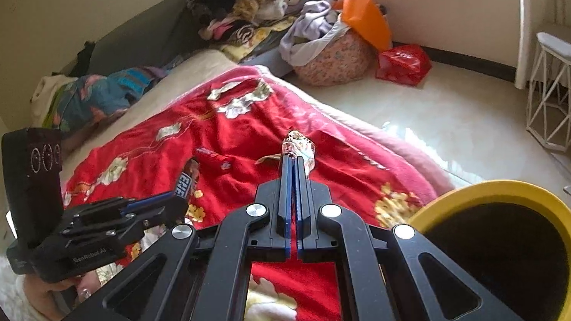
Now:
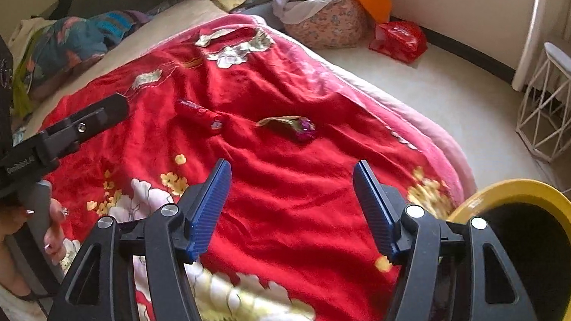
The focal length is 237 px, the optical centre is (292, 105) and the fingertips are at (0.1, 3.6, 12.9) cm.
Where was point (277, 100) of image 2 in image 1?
[271, 142]
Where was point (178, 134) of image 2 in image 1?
[195, 175]
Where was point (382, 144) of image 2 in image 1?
[356, 167]
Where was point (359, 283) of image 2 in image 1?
[334, 282]
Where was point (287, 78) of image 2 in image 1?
[280, 122]
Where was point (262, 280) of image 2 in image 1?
[255, 277]
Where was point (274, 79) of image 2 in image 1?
[270, 124]
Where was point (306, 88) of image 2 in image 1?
[296, 129]
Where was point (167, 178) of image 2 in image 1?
[188, 209]
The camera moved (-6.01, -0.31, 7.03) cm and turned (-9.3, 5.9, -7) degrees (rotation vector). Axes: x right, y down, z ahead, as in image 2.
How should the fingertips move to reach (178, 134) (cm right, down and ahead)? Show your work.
Match in image 1: (195, 175)
Lens distortion: too large to triangulate
Depth by eye: about 32.8 cm
Right of the camera: about -17.4 cm
Down from the camera: about 4.5 cm
Offset = (right, down, depth) - fingertips = (-17.4, 4.5, 32.8) - (0.1, 3.6, 12.9) = (-17.5, 0.9, 19.9) cm
Between the fingers? no
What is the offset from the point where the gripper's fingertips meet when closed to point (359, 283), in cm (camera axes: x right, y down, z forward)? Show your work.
Match in image 1: (334, 282)
Lens distortion: too large to triangulate
Depth by eye: about 16.1 cm
Right of the camera: about 6.0 cm
Down from the camera: about 16.1 cm
Offset = (right, down, depth) - fingertips = (6.0, 16.1, 16.1) - (0.1, 3.6, 12.9) = (5.9, 12.5, 3.2) cm
Between the fingers? no
